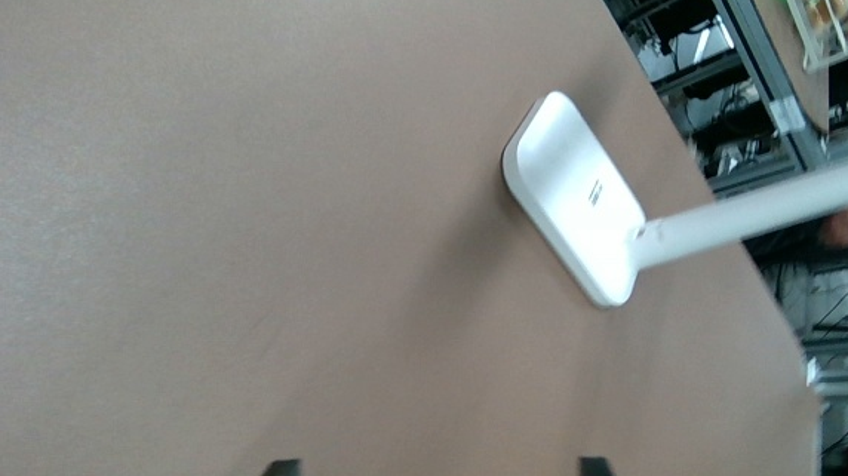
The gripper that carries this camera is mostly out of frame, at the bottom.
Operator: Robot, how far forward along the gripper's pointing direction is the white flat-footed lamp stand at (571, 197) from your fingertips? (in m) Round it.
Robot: 0.30 m
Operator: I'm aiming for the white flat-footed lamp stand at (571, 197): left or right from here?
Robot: Right
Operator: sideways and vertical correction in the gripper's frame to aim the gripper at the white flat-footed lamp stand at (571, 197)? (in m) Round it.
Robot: 0.09 m to the right / 0.08 m up
